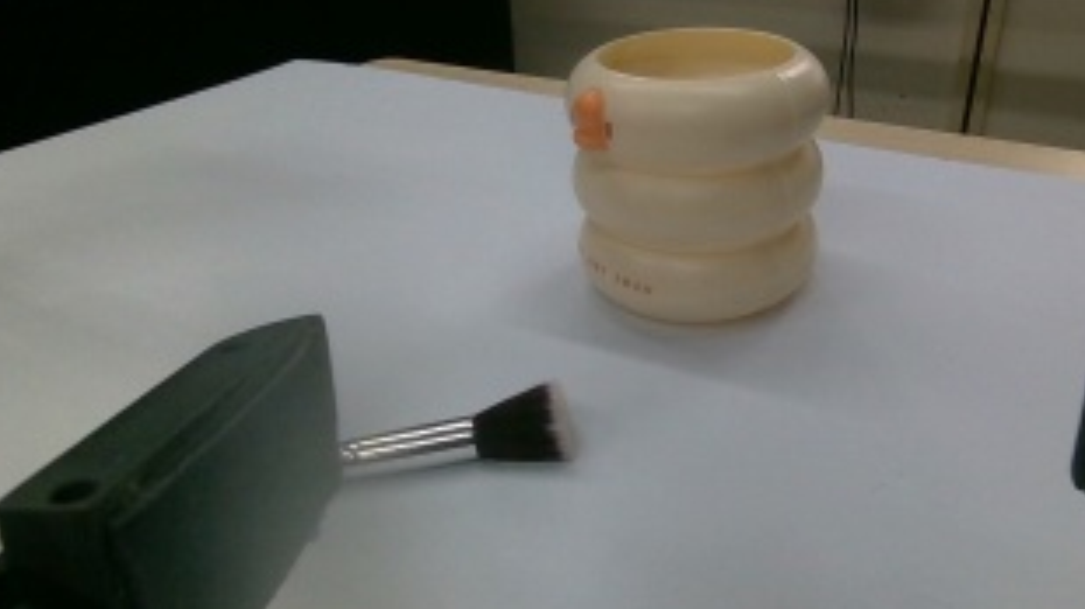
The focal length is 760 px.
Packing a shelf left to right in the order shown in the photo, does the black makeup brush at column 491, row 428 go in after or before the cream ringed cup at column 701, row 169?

Before

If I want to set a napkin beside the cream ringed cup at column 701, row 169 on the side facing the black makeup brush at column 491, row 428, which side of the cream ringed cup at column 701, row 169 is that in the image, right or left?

Left

